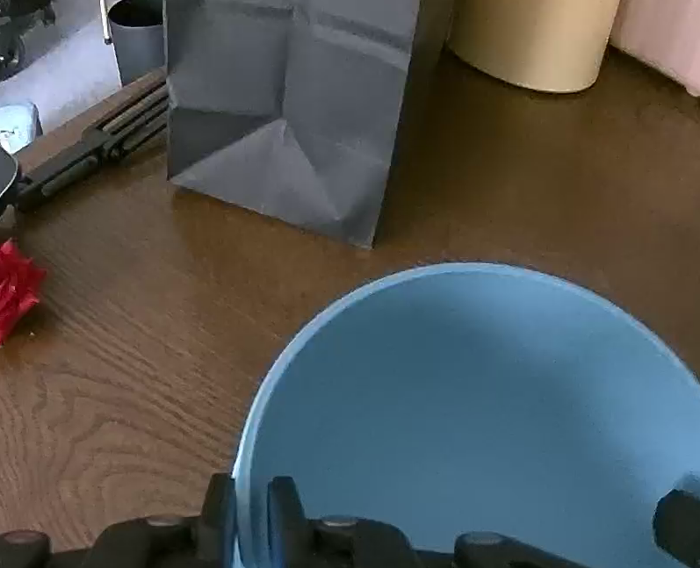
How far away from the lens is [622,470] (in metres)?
0.20

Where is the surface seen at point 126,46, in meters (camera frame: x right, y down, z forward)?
(-0.538, -0.603, 1.497)

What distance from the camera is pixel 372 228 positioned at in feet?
1.17

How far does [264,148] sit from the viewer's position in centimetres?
35.0

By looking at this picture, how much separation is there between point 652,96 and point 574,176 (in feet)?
0.58

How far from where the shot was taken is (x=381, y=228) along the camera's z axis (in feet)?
1.26

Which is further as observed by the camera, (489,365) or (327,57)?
(327,57)

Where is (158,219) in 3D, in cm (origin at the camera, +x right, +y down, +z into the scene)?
(-11.2, -3.9, 37.3)

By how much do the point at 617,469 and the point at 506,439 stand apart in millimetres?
41

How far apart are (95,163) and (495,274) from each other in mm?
291

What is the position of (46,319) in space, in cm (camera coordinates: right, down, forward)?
(-16.0, 1.8, 32.0)

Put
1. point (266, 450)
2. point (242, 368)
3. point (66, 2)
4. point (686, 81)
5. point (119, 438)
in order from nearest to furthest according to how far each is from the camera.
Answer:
point (266, 450) → point (119, 438) → point (242, 368) → point (686, 81) → point (66, 2)

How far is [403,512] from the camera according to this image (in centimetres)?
20.6

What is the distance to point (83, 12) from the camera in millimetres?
1993

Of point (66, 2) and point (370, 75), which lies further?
point (66, 2)

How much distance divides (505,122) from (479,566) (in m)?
0.43

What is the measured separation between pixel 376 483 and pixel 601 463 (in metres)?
0.08

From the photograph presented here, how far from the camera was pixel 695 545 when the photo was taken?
15.6cm

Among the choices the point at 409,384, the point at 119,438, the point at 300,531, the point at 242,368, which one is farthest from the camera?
the point at 242,368

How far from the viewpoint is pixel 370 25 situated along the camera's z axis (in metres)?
0.27

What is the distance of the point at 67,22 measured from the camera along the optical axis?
6.394ft

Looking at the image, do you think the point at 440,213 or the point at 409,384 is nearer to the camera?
the point at 409,384

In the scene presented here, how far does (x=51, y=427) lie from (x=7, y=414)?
0.03 metres
